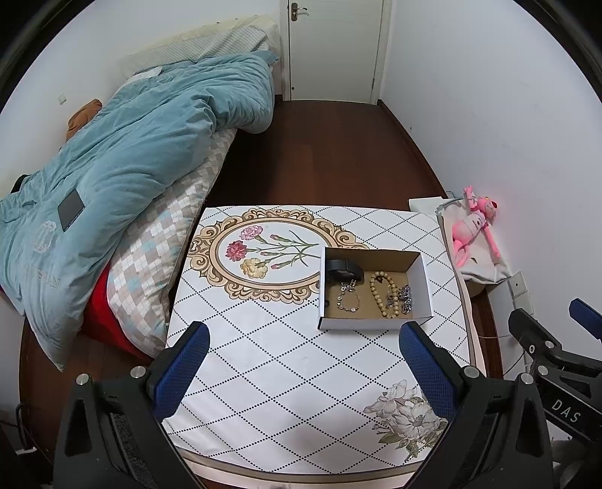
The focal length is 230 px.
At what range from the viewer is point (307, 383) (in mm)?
324

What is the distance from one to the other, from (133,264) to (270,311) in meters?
0.31

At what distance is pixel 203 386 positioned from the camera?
312 millimetres

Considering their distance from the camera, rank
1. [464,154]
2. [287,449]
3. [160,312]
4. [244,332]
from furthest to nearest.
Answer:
[464,154] > [160,312] > [244,332] > [287,449]

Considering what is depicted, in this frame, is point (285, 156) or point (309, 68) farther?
point (309, 68)

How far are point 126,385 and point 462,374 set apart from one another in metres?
0.12

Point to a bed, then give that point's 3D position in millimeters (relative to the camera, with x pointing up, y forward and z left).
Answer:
(113,181), at (156, 346, 401)

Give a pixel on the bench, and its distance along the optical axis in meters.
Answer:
[271,361], 0.343 meters

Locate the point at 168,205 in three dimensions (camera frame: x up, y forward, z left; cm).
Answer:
(12.4, 49.2, 33.3)

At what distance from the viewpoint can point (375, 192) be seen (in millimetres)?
1191

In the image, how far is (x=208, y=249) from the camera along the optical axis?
45.3 cm

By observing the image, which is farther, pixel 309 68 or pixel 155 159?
pixel 309 68

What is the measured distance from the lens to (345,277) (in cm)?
41.1

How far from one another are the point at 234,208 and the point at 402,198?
3.245 feet

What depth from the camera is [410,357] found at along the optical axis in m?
0.09

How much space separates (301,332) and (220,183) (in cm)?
111.4

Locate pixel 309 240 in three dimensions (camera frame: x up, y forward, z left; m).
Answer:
(0.029, 0.467, -0.012)

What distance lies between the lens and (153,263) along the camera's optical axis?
0.41 metres

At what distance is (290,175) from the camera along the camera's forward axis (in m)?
1.25
